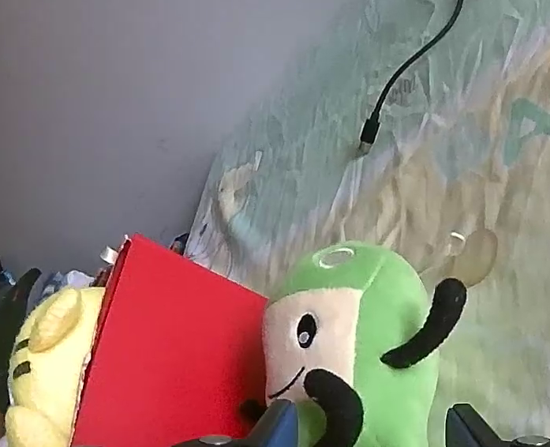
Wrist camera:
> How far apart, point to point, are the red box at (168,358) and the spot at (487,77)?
9.1 inches
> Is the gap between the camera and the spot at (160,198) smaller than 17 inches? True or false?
false
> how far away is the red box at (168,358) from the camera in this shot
10.7 inches
